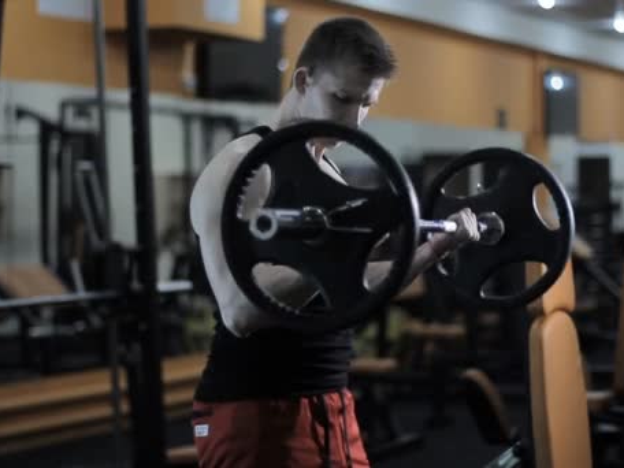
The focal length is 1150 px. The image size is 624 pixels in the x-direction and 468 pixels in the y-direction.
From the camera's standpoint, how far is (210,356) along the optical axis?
1.63 metres

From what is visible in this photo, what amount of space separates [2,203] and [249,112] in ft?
6.33

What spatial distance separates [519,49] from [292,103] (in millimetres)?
9467

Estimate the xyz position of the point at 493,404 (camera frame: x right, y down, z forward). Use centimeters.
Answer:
(45, 42, 285)

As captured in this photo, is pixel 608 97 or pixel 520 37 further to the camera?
pixel 608 97

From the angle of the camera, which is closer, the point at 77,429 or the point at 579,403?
the point at 579,403

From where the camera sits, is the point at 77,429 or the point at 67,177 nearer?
the point at 77,429

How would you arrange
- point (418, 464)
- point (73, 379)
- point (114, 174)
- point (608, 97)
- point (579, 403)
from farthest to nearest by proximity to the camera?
point (608, 97), point (114, 174), point (73, 379), point (418, 464), point (579, 403)

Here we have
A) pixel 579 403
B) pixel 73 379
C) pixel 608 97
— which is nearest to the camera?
pixel 579 403

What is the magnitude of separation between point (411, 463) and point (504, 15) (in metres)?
5.90

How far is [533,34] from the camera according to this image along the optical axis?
34.7ft

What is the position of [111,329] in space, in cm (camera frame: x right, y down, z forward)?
(-69, 33, 397)

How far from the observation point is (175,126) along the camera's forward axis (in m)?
7.58

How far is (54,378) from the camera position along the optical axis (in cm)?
607

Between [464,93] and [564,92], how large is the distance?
6.66 ft

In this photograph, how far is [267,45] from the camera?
7.63 metres

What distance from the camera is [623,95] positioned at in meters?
13.1

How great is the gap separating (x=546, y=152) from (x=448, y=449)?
625cm

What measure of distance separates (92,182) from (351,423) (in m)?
5.02

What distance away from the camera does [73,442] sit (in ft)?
18.2

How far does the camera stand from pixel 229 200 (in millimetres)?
1303

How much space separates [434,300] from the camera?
6618mm

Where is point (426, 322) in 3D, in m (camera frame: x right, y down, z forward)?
(0.69, 0.53, 6.94)
